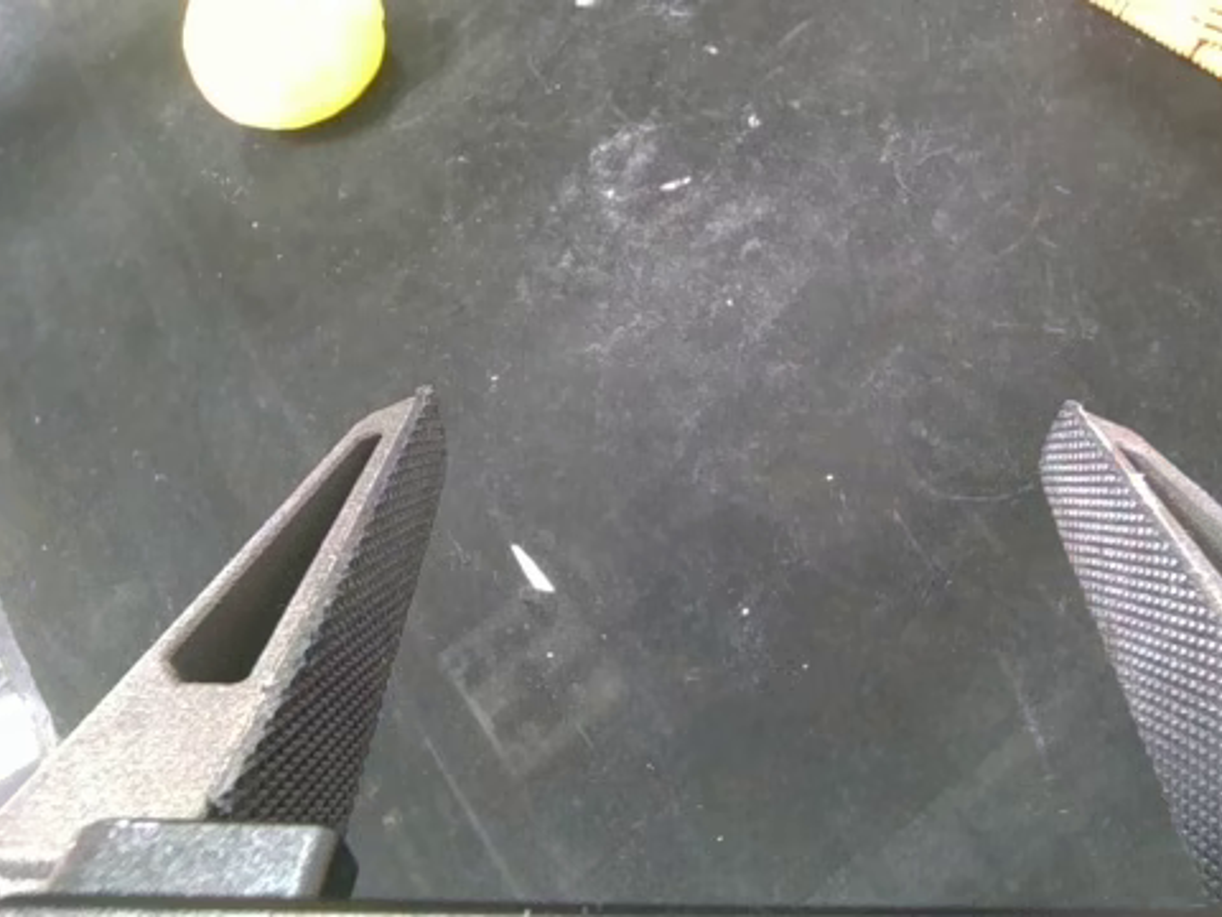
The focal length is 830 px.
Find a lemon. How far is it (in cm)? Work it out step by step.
Pixel: (283, 59)
Edges: (189, 66), (380, 66)
Apparent size = 380 - 189 = 191 px
Real size ~ 7.5 cm
Depth = focal length * real size / apparent size = 830 * 7.5 / 191 = 32.6 cm
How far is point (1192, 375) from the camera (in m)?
0.239
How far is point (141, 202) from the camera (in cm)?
38.3
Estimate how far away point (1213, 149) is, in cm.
25.4
